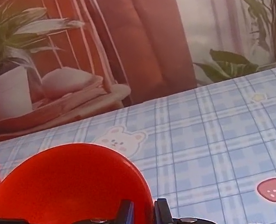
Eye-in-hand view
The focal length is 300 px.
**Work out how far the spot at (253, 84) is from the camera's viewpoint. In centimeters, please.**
35.2 centimeters

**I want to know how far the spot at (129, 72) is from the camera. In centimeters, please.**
50.4 centimeters

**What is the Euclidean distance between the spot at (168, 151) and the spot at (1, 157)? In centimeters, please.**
24.1 centimeters

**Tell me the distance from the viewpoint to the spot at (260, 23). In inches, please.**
17.4 inches

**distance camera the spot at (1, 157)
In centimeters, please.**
39.3 centimeters

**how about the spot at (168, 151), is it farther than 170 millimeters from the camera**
yes

